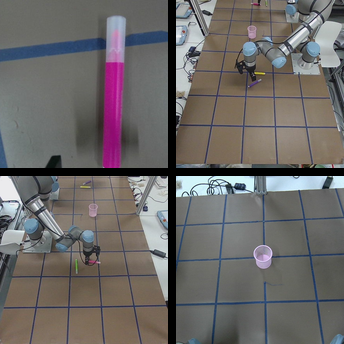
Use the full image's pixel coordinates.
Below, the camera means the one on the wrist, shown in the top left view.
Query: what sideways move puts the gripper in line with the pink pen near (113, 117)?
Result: I'd say 0.2cm left.
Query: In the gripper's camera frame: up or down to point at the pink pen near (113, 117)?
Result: Shift up.
